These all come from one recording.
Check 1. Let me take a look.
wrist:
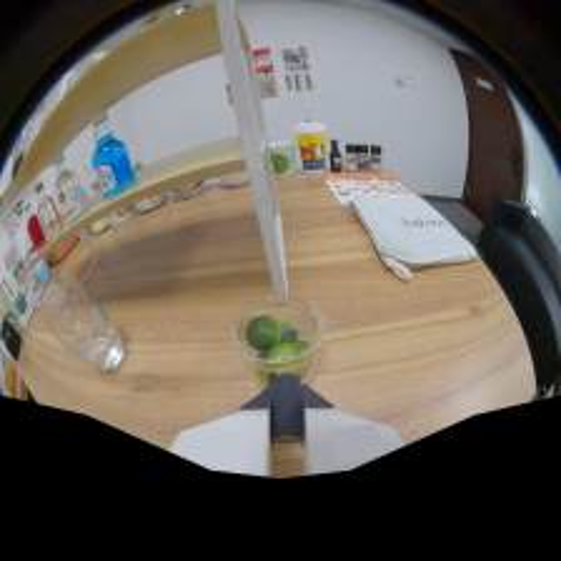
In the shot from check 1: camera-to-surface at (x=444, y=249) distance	25 centimetres
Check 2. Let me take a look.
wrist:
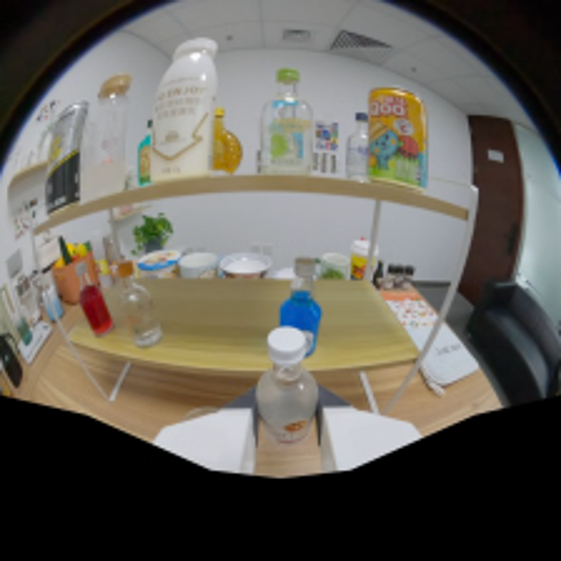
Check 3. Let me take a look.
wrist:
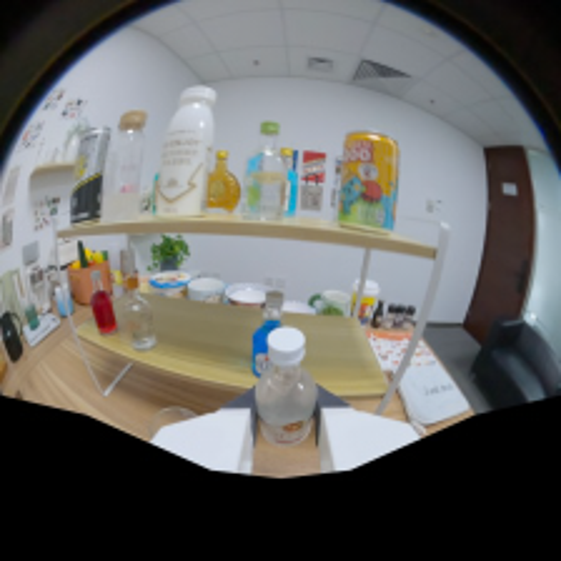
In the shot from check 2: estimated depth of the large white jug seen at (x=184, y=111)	11 centimetres
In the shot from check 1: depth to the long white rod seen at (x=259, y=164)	13 centimetres
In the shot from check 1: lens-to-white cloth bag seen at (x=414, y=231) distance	28 centimetres
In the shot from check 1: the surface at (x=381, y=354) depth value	18 centimetres
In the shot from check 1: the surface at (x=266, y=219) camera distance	16 centimetres
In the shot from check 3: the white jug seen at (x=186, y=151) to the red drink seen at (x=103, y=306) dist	24 centimetres
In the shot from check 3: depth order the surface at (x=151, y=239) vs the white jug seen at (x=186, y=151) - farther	The surface at (x=151, y=239)
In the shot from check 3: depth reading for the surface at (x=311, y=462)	25 centimetres
